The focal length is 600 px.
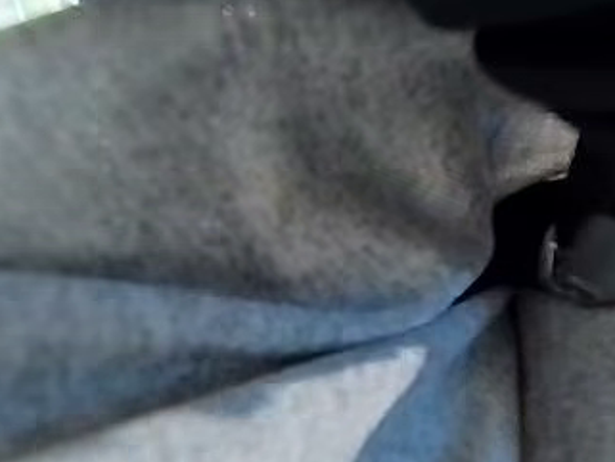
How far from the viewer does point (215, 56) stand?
65 millimetres

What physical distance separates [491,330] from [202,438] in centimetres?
4.4

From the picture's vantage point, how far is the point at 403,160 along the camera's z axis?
0.069 metres

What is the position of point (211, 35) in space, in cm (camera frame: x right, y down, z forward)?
(-1.0, -2.0, 6.5)

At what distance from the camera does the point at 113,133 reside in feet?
0.209

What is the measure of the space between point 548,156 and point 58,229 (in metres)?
0.060

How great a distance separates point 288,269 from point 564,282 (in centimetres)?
4.5

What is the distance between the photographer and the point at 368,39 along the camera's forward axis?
6.7 centimetres

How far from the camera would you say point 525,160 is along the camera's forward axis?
0.078 meters

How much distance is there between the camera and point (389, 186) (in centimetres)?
7.0

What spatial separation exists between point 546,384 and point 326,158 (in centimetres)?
4.2

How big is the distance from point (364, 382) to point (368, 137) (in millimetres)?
28

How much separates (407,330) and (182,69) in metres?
0.039

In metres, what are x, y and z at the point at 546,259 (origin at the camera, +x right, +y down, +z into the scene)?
(0.036, 0.004, 0.087)

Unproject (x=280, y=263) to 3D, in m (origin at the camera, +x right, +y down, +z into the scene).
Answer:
(-0.003, 0.004, 0.067)

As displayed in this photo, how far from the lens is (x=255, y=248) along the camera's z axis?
0.219 feet

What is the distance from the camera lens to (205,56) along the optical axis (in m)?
0.065

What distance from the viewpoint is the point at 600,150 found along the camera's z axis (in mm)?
68
